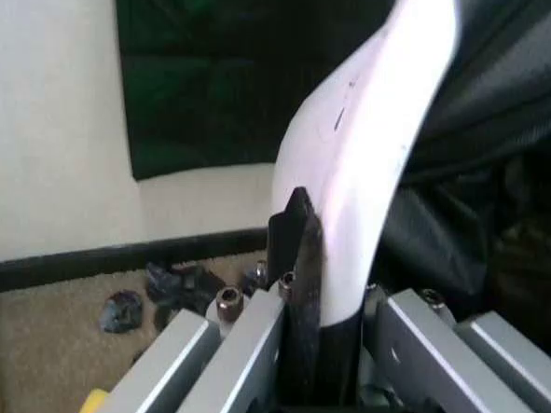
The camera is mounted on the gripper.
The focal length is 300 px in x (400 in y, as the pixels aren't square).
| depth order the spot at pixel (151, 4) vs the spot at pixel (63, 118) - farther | spot at pixel (63, 118) |
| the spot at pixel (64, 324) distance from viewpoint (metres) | 0.456 |
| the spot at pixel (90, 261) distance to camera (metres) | 0.481 |
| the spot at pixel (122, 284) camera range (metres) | 0.508 |
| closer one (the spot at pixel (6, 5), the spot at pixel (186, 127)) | spot at pixel (6, 5) |
